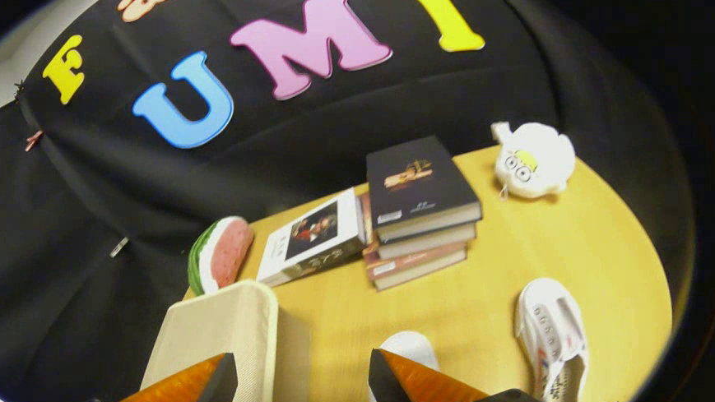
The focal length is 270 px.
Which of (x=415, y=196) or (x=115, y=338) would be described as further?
(x=115, y=338)

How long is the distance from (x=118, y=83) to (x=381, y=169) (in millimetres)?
896

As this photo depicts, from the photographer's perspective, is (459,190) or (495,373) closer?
(495,373)

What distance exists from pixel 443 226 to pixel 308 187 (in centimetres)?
56.8

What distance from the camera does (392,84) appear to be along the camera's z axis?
2.293 feet

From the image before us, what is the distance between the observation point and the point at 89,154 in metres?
0.647

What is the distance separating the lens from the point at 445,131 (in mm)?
784

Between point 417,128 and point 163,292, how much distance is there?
1242 millimetres

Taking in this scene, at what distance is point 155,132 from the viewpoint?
2.267ft

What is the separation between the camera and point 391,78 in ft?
2.257

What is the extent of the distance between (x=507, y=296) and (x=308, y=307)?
14.01 inches

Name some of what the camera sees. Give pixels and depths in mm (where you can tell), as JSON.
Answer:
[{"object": "white plush toy", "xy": [533, 161]}, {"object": "yellow wooden table", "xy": [494, 302], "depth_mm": 336}, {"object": "watermelon-slice toy", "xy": [220, 253], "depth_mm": 587}, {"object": "beige storage box", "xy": [249, 380]}]

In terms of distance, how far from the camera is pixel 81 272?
23.27 inches

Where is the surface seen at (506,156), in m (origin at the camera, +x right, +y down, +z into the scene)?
(0.304, -0.115, 0.483)

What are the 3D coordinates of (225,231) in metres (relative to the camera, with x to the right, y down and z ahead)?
(-0.342, 0.083, 0.638)

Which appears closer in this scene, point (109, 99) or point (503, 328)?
point (503, 328)

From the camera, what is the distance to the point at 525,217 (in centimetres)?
44.4

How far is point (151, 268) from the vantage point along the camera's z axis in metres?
0.892
